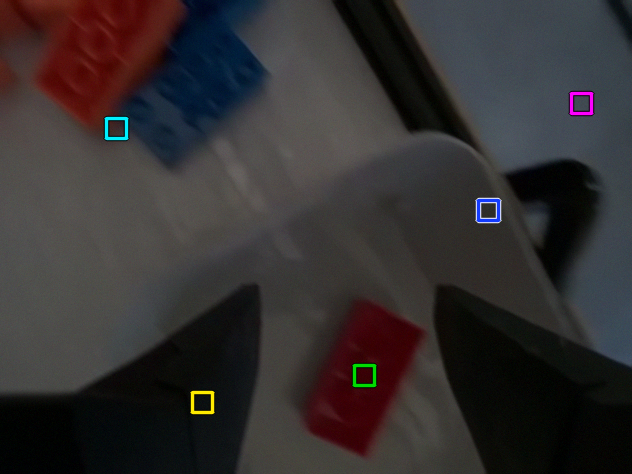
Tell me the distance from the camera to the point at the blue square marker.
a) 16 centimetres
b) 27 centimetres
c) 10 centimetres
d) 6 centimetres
a
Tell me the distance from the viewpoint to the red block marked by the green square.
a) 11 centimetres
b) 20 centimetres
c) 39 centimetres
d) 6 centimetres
b
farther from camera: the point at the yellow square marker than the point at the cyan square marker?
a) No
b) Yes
a
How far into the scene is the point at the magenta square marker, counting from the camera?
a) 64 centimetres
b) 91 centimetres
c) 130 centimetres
c
